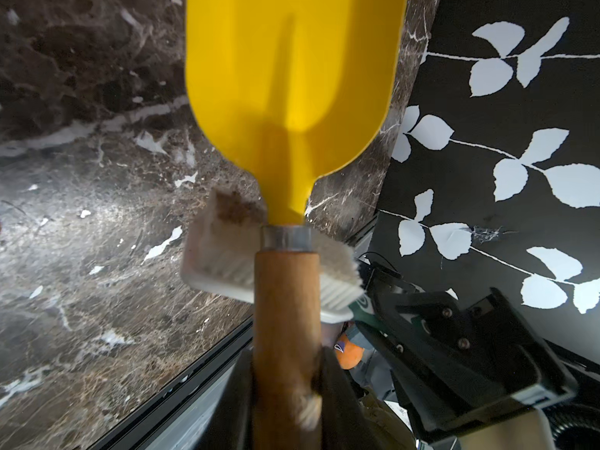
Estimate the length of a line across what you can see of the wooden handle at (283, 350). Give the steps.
True size ~ 1.9 cm
Edges: (253, 350), (320, 351)
Size in pixels = sqrt((320 - 253)**2 + (351 - 350)**2) = 67 px
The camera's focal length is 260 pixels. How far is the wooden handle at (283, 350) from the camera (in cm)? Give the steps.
Distance from the camera = focal length * true size / size in pixels = 260 * 1.9 / 67 = 7.4 cm
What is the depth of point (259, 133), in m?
0.090
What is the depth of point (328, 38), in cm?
8.9
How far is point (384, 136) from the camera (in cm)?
56.0
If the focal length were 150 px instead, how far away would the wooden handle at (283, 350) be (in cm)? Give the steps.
Distance from the camera = focal length * true size / size in pixels = 150 * 1.9 / 67 = 4.3 cm
